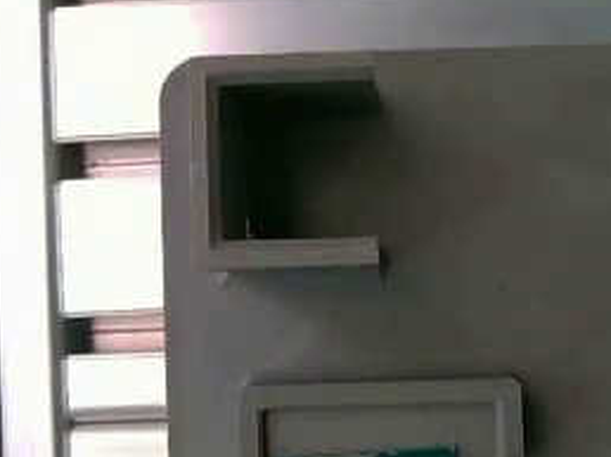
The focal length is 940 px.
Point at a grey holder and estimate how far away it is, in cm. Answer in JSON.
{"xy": [252, 103], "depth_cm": 18.2}
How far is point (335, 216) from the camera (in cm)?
20.3
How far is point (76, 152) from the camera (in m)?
0.216
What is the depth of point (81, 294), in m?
0.211
